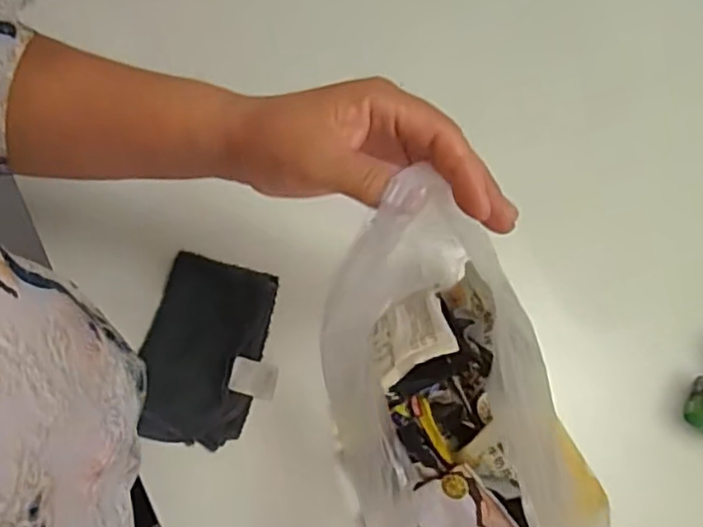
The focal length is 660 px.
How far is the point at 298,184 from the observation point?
0.998 ft

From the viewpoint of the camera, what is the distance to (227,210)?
0.588 meters

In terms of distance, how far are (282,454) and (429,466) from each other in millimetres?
167

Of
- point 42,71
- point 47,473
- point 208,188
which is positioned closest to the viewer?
point 47,473

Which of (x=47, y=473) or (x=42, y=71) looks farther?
(x=42, y=71)

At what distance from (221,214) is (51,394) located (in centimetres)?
31.7

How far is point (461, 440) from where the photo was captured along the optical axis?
0.553 metres

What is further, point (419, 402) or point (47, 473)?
point (419, 402)

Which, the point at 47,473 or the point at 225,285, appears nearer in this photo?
the point at 47,473

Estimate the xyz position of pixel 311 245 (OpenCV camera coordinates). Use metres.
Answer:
(-0.037, -0.016, 0.596)

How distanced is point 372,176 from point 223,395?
0.333 meters

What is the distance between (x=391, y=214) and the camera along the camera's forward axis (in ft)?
0.947

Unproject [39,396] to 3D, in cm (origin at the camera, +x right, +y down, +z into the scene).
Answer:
(-13.6, 5.8, 28.1)

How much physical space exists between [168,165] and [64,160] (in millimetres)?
63

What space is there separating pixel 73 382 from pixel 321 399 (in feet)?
1.084

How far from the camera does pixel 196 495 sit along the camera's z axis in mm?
603

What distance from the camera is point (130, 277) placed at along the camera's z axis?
0.604 meters

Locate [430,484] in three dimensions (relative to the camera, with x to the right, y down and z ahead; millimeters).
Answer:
(61, 172, 519)

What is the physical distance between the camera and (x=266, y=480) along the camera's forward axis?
24.08 inches

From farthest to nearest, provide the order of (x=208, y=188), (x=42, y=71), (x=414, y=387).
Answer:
(x=208, y=188) → (x=414, y=387) → (x=42, y=71)

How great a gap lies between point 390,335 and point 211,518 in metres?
0.242

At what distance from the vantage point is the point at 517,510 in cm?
52.8

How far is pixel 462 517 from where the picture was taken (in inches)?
20.00
